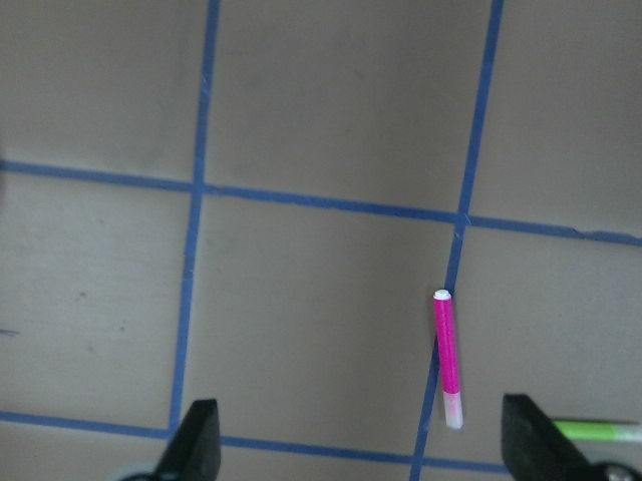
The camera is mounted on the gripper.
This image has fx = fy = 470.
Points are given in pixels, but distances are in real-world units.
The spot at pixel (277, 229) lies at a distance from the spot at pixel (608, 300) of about 31.5cm.
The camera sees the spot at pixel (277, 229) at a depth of 41.9cm.
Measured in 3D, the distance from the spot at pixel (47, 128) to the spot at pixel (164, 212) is 12.1cm.
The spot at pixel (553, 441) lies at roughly 11.6cm from the camera.
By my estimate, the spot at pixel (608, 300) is 43.5cm from the camera.
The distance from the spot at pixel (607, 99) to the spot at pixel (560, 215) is 10.8cm.
